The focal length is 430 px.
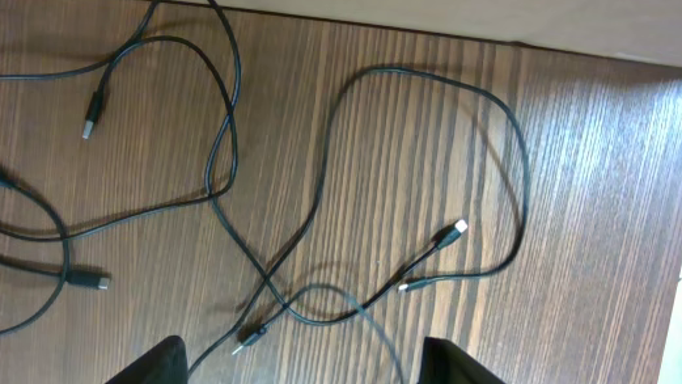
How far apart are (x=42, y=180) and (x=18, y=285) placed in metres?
0.086

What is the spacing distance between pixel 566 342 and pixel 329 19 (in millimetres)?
303

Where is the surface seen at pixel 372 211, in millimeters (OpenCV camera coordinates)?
(23, 15, 322)

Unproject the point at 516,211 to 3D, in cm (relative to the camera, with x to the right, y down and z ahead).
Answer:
(13.0, 1.5, 32.7)

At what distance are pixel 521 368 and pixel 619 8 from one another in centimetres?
25.2

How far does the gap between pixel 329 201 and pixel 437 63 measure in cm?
12.9

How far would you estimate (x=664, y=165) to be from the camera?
1.083 feet

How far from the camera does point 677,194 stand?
331mm

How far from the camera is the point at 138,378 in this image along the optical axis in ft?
0.222

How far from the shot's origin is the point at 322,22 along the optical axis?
1.030 ft

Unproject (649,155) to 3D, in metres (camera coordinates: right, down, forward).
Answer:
(0.227, -0.027, 0.329)

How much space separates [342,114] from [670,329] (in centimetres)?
29.9

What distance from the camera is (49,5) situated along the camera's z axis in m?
0.305

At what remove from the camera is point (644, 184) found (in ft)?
1.083

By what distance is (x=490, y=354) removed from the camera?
330 millimetres

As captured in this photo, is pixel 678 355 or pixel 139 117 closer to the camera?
pixel 139 117

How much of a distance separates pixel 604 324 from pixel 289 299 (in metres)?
0.240

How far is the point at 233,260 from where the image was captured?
0.319 m

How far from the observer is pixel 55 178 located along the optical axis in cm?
31.0

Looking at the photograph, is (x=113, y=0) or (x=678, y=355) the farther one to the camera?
(x=678, y=355)

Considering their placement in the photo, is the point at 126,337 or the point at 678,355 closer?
the point at 126,337
